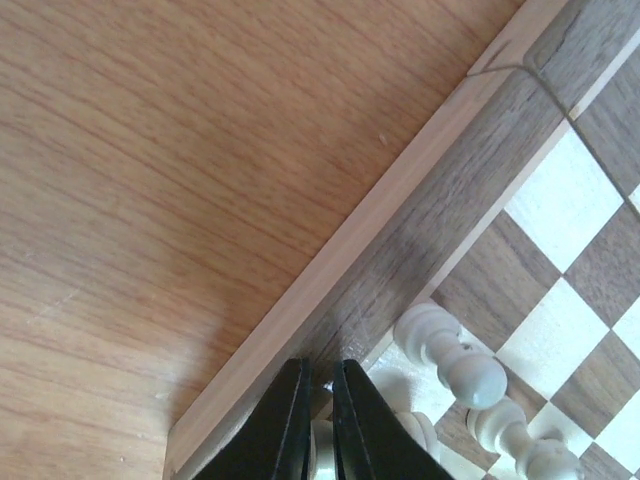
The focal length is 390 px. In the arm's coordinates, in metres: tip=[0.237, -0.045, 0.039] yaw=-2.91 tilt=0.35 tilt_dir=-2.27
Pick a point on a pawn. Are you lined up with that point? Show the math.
Pawn: pixel (427, 330)
Spot straight below the gripper: (319, 377)
Error right in the image ≈ 0.024 m
Error up in the image ≈ 0.013 m
Image right, in the arm's axes = (cos(yaw), sin(yaw)) = (cos(-2.91), sin(-2.91)) = (-0.973, -0.230)
Image up, in the arm's axes = (-sin(yaw), cos(yaw)) = (0.230, -0.973)
Move = error right * image right + error up * image up = 0.024 * (-0.973, -0.230) + 0.013 * (0.230, -0.973) = (-0.020, -0.018) m
New position = tip + move = (0.237, -0.045) + (-0.020, -0.018) = (0.217, -0.063) m
Distance to move = sqrt((-0.020)^2 + (-0.018)^2) = 0.027 m
Lined up (within 0.02 m)? 0.027 >= 0.02, so no
